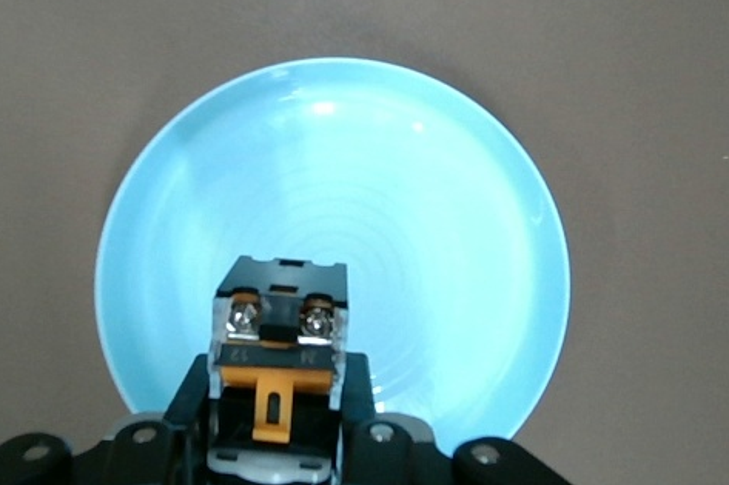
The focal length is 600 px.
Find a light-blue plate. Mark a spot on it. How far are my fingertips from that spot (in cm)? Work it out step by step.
Where the fingertips would meet: at (278, 409), depth ≈ 16.4 cm
Light-blue plate: at (358, 162), depth ≈ 24.5 cm
Forward = object depth - fingertip depth = 24.5 - 16.4 = 8.1 cm
Right of the fingertips ≈ 2.8 cm
Down from the fingertips ≈ -7.1 cm
Distance = sqrt(forward^2 + right^2 + down^2) = sqrt(8.1^2 + 2.8^2 + (-7.1)^2) = 11.1 cm
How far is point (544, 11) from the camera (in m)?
0.24
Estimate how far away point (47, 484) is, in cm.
10.5
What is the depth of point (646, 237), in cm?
25.6
